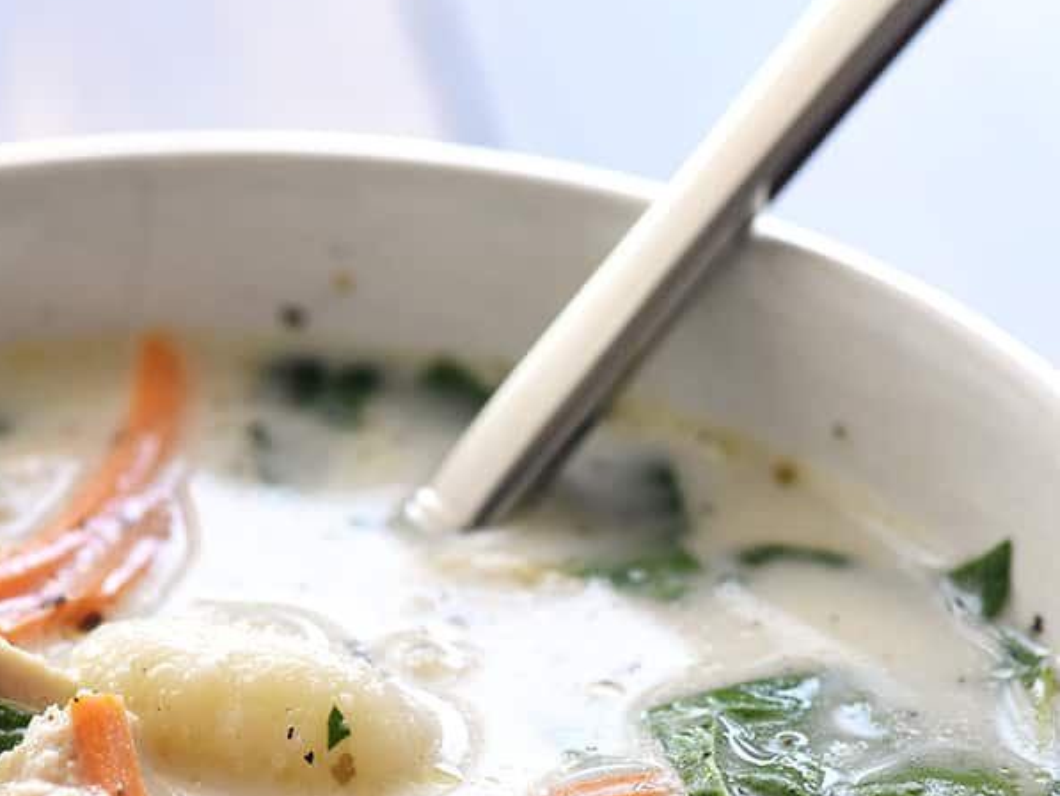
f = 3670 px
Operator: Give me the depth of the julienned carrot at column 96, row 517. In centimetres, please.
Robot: About 32.3 centimetres
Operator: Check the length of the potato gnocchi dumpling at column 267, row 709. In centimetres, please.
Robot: About 3.1 centimetres
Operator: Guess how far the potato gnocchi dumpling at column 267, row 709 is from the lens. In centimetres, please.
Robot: About 29.1 centimetres
